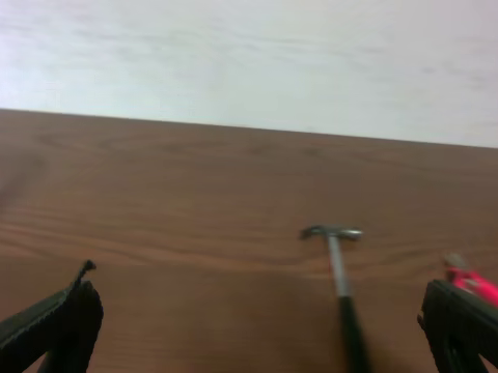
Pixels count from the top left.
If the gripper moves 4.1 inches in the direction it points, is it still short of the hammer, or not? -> Yes
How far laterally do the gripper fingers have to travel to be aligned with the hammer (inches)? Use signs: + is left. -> -3.4
